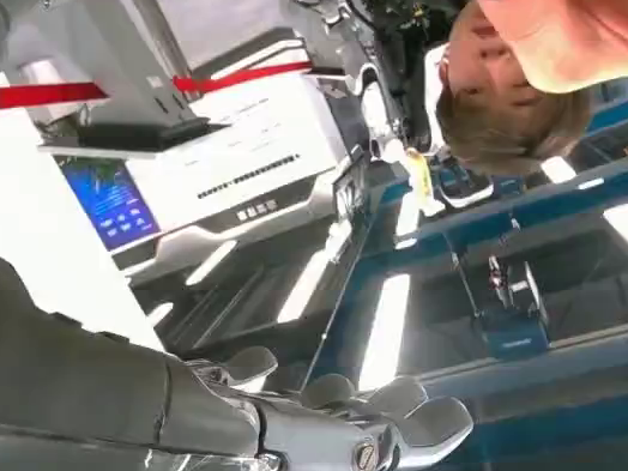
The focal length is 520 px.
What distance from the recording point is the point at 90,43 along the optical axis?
1.294 metres

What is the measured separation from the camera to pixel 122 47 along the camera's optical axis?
132.2 cm

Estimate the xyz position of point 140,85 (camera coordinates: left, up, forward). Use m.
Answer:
(0.435, 0.377, 1.340)

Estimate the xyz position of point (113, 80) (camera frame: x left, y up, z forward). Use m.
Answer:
(0.500, 0.385, 1.329)

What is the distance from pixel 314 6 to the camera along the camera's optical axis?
197.7 centimetres

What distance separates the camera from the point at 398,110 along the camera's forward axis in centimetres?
207.3

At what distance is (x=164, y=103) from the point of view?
54.66 inches

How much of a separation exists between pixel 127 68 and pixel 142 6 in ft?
2.157

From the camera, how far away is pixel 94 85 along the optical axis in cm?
135.3

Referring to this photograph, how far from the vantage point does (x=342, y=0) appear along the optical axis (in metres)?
1.956

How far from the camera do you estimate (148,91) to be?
135.2cm

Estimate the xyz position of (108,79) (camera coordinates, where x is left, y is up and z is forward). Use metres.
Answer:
(0.512, 0.389, 1.332)

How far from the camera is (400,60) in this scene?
6.751 feet
